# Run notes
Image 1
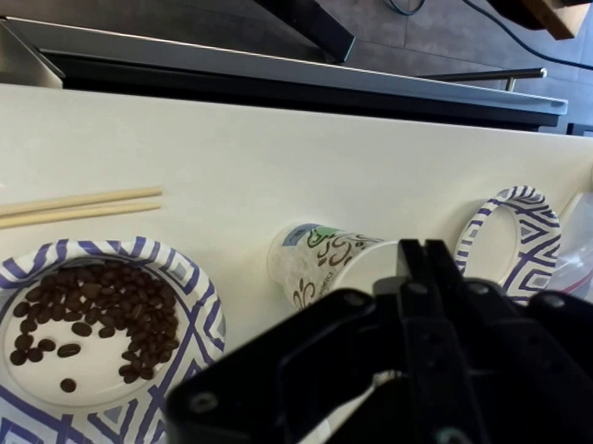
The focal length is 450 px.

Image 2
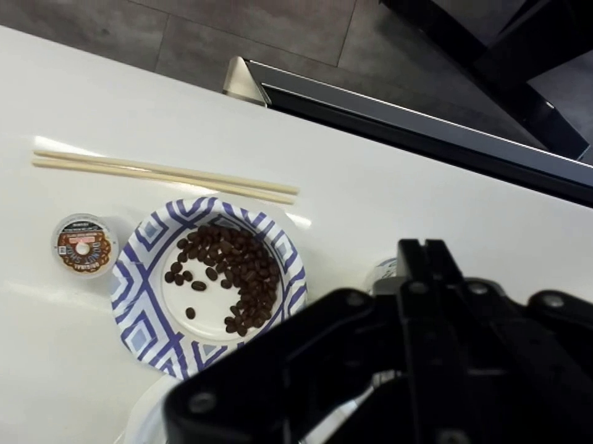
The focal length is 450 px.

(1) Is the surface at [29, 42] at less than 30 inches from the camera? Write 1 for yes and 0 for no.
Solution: 1
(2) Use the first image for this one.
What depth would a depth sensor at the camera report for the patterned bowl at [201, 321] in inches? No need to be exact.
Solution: 12 inches
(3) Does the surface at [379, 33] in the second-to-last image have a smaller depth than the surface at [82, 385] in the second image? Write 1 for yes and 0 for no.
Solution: 0
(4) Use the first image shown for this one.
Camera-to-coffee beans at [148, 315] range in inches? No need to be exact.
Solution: 12 inches
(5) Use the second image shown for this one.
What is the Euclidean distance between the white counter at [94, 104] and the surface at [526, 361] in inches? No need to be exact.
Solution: 15 inches
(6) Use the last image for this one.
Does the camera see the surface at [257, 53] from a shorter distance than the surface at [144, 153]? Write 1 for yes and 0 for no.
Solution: 0
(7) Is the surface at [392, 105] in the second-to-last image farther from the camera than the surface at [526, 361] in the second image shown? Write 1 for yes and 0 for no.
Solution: 1
